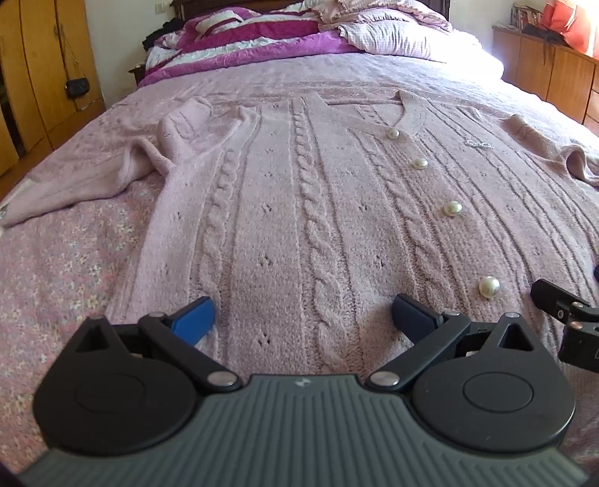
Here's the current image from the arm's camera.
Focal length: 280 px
[request] What's the z-distance of the point at column 444, row 53 from the camera? A rough figure will do.
[reply] Roughly 1008mm.
[request] Tell me which of the point at column 429, row 81 and the point at column 277, row 15 is more distant from the lens.
[reply] The point at column 277, row 15.
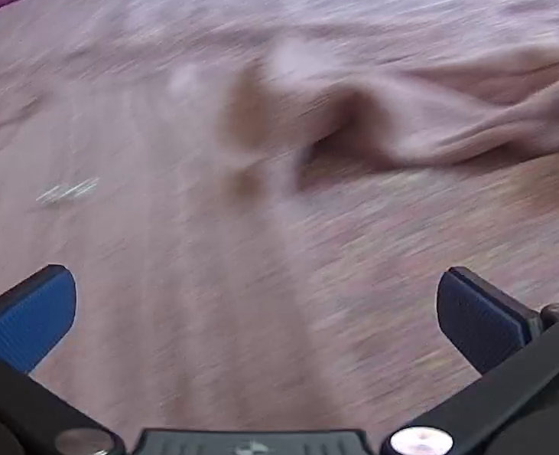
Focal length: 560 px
[request] What's the z-distance of the point at column 186, row 109 from the camera? A rough figure will do.
[reply] Roughly 360mm.
[request] Tell me which of the point at column 382, row 198 and the point at column 105, row 34 is more distant from the lens.
[reply] The point at column 105, row 34.
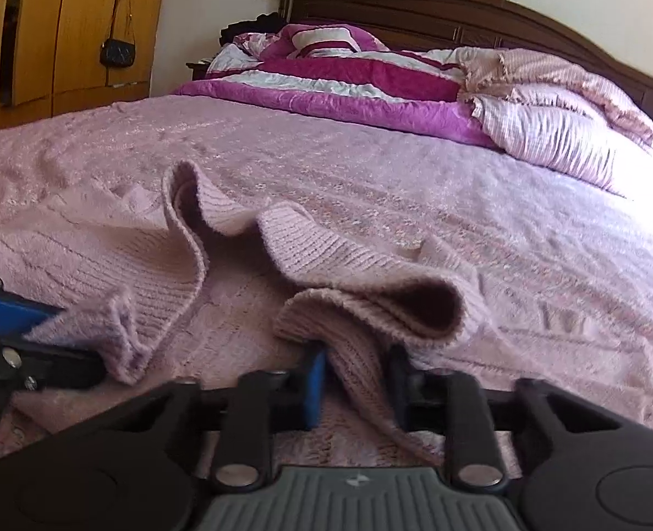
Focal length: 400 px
[request] What's the z-distance of the point at column 76, row 368 from the camera? A rough figure will do.
[reply] Roughly 128mm.
[request] Tell me which of the point at column 42, row 406 and the point at column 202, row 33 is more distant from the lens.
[reply] The point at column 202, row 33.
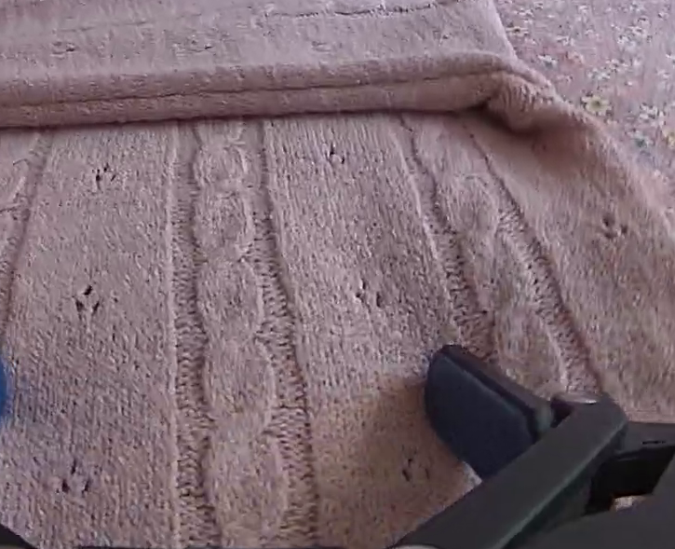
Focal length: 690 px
[request] What's the z-distance of the point at column 514, row 491 from the camera? A rough figure will do.
[reply] Roughly 75mm.
[request] Tell me which of the point at column 222, row 529 and the point at column 590, row 182 is more distant from the lens.
[reply] The point at column 590, row 182.
